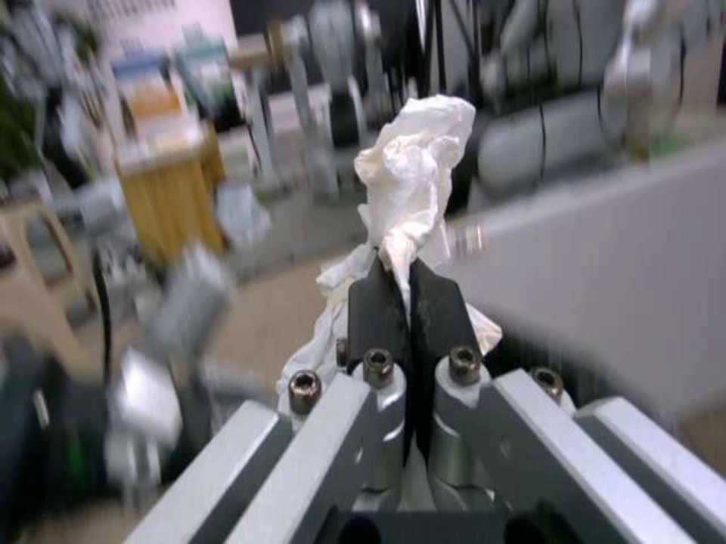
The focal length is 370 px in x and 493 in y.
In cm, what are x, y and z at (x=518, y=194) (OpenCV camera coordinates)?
(48.0, -17.8, 114.2)

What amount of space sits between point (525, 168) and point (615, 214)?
58.1 centimetres

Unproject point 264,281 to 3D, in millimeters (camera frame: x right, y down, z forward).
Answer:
(-426, 35, 1570)

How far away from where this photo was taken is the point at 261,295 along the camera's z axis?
1.482 metres

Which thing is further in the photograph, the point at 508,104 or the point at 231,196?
the point at 231,196

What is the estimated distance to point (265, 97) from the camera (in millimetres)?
2647

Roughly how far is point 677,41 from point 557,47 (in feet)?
1.149

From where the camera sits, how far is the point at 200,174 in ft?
5.449

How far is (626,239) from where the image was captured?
568 millimetres

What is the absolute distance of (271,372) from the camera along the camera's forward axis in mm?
1079

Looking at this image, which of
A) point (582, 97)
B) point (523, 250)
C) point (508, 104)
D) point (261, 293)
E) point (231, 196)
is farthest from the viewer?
point (231, 196)

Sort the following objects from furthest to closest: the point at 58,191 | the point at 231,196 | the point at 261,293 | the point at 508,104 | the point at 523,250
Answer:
1. the point at 58,191
2. the point at 231,196
3. the point at 261,293
4. the point at 508,104
5. the point at 523,250

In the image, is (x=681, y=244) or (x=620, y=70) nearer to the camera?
(x=681, y=244)

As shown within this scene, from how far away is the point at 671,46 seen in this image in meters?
0.895

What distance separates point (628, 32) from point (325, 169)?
1.558 metres

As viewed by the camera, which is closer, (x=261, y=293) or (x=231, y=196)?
(x=261, y=293)

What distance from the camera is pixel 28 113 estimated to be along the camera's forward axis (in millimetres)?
2542

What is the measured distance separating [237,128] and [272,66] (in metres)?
0.470

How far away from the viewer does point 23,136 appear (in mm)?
2483

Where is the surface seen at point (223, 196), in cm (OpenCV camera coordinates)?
(-70.1, -27.6, 182.9)

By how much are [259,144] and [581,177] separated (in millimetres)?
2143

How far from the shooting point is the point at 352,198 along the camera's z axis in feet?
7.171

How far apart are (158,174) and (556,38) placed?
5.336ft
